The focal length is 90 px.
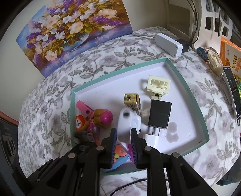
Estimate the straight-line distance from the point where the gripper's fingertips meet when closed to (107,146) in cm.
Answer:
4.7

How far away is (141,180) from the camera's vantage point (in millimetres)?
145

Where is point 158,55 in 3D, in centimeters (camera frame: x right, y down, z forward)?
(12.1, -16.9, 25.7)

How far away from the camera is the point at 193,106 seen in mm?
162

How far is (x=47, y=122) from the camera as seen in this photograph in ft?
0.901

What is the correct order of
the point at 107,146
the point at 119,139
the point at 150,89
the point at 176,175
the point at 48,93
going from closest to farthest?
1. the point at 176,175
2. the point at 107,146
3. the point at 119,139
4. the point at 150,89
5. the point at 48,93

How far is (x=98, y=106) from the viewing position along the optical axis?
0.234 m

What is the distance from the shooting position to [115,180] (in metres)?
0.156

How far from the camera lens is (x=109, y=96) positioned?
236 mm

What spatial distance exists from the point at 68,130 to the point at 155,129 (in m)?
0.237

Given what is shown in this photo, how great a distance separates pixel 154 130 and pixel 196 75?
211 millimetres

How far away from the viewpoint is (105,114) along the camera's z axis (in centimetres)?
18.3

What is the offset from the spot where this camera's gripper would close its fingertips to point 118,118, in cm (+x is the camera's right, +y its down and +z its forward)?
(-1.1, -0.9, 7.9)

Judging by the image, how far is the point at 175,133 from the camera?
164 millimetres

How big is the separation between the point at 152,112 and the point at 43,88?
0.570 metres

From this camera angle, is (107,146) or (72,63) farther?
(72,63)

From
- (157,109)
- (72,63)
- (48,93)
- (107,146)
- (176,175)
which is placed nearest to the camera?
(176,175)

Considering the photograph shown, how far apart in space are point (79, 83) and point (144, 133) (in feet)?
0.860

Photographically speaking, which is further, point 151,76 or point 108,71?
point 108,71

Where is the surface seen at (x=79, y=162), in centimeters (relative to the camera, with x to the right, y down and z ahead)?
(-3.8, 4.9, 6.5)

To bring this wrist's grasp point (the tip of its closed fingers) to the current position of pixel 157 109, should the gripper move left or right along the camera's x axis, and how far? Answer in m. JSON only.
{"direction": "right", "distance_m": 0.065}

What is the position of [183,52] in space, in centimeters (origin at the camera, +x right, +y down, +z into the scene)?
(21.8, -19.4, 23.6)

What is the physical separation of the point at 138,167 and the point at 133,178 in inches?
5.11

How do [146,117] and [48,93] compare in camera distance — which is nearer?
[146,117]

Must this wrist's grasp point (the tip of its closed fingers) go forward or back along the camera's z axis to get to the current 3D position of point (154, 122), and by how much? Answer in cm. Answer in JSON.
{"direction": "forward", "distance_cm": 3.0}

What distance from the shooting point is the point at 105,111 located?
0.613ft

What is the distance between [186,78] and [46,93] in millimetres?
585
